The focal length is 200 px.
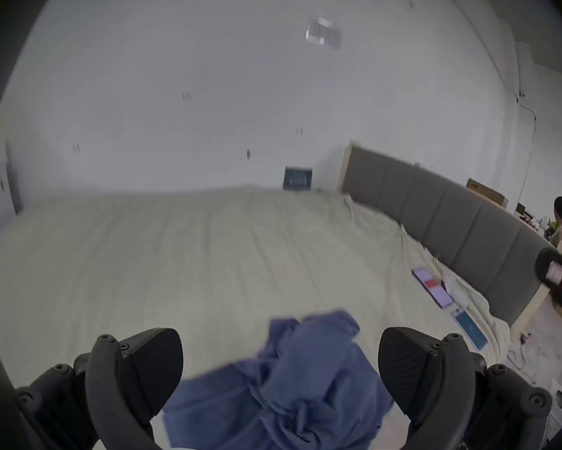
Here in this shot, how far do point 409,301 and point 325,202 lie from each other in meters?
0.636

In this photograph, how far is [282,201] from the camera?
0.916m

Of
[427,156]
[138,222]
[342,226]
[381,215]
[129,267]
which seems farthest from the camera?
[427,156]

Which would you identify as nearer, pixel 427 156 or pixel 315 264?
pixel 315 264

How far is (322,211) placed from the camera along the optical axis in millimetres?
871

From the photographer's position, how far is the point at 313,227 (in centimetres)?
72.2

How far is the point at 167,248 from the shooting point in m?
0.490

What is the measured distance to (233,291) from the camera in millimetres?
408

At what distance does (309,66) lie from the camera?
0.868 m

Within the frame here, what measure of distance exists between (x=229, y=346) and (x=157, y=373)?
284mm

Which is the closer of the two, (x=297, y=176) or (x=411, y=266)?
(x=411, y=266)

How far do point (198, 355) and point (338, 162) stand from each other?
1.243m

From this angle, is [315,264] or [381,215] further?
[381,215]

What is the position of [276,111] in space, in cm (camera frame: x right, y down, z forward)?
(-2.2, -60.0, 95.1)

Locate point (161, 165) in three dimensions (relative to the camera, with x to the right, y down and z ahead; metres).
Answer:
(-0.609, -0.311, 0.876)

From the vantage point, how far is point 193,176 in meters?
0.964

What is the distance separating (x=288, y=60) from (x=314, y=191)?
0.761m

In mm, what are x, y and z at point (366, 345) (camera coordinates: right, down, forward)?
(169, 237, 324)

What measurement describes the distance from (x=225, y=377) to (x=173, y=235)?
445mm

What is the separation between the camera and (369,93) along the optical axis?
40.68 inches

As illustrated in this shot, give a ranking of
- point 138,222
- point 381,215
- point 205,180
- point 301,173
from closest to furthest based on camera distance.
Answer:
1. point 138,222
2. point 381,215
3. point 205,180
4. point 301,173

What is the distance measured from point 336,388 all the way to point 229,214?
63.7 centimetres

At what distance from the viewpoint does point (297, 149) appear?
109.6 centimetres
